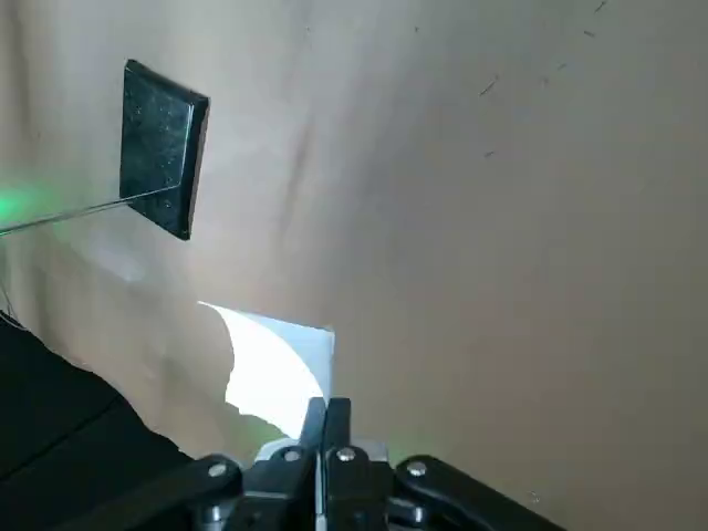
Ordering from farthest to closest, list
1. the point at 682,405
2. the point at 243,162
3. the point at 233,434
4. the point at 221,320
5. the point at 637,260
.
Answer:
the point at 233,434
the point at 221,320
the point at 243,162
the point at 682,405
the point at 637,260

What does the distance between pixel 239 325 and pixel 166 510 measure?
10.0 centimetres

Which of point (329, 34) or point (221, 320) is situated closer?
point (329, 34)

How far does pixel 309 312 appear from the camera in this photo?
574 mm

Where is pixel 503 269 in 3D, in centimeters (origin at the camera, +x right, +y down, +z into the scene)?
(15.1, 0.2, 43.5)

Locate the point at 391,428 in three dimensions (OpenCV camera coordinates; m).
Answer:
(0.048, 0.220, 0.582)

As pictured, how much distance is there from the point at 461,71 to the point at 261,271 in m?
0.352

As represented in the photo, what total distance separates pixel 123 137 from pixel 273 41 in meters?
0.275

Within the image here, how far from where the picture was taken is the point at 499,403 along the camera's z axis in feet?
1.616

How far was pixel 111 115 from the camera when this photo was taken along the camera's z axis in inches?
23.97

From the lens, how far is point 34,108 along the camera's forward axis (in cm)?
67.9

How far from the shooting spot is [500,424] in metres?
0.502

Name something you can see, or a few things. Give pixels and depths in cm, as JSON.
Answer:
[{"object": "filter paper", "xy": [271, 371], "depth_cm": 18.1}]

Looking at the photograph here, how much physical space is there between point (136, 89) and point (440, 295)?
1.518ft

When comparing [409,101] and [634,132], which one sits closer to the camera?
[634,132]

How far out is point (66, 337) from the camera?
0.904 metres

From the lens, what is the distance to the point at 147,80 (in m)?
0.533

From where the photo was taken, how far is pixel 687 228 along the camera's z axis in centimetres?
35.4
